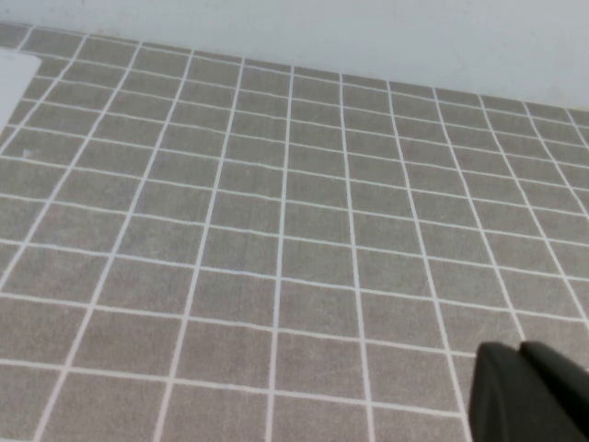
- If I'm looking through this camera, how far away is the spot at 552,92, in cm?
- around 59.3 cm
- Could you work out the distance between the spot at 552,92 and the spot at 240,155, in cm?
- around 36.2 cm
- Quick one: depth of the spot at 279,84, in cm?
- around 53.8 cm
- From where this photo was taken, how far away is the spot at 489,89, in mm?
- around 591 mm
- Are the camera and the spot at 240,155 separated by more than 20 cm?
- yes
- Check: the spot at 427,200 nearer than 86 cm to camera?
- yes
